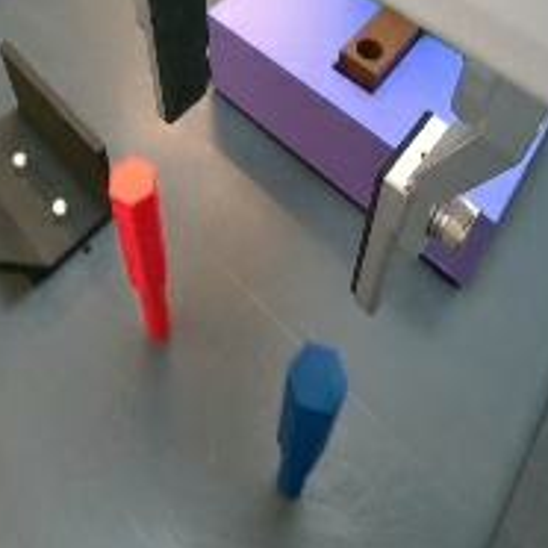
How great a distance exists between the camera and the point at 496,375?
0.290 meters

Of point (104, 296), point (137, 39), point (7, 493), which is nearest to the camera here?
point (7, 493)

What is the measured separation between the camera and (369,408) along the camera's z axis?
0.899 ft

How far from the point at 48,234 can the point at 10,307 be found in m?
0.044

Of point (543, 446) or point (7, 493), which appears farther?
point (543, 446)

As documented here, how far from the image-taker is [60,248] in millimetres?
298

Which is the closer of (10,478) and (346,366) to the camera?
(10,478)

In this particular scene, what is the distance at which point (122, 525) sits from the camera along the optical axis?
0.234m

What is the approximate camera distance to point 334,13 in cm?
35.2

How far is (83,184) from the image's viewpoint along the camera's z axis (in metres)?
0.322

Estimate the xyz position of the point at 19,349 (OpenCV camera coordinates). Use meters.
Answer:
(-0.157, 0.035, 0.272)

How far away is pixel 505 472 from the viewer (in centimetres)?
26.4

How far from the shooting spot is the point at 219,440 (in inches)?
10.17

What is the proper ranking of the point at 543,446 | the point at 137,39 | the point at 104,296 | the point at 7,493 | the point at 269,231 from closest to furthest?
1. the point at 7,493
2. the point at 543,446
3. the point at 104,296
4. the point at 269,231
5. the point at 137,39

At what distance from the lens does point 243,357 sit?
0.282 meters

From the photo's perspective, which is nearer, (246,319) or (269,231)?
(246,319)

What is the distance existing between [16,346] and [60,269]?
4.7cm

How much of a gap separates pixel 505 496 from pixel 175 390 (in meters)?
0.189

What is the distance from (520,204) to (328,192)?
0.144 m

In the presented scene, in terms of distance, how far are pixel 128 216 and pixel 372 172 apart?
0.572 feet

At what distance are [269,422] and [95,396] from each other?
102mm

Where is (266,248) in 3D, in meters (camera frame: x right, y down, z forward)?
(-0.006, -0.013, 0.319)

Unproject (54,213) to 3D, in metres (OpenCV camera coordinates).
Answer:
(-0.153, -0.032, 0.310)
